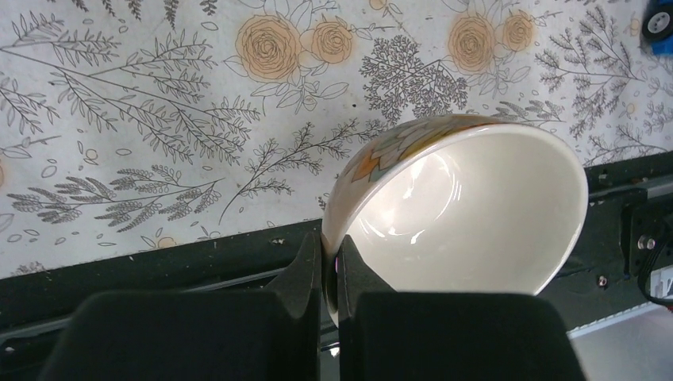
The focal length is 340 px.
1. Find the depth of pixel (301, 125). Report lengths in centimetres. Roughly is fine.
approx. 22 centimetres
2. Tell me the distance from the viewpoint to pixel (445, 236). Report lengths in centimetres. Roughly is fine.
approx. 18 centimetres
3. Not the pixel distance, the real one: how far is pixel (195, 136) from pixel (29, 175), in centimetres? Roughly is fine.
approx. 9 centimetres
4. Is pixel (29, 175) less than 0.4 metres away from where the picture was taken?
yep
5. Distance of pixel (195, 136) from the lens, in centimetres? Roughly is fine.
approx. 21 centimetres
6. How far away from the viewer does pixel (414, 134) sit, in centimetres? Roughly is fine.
approx. 12 centimetres
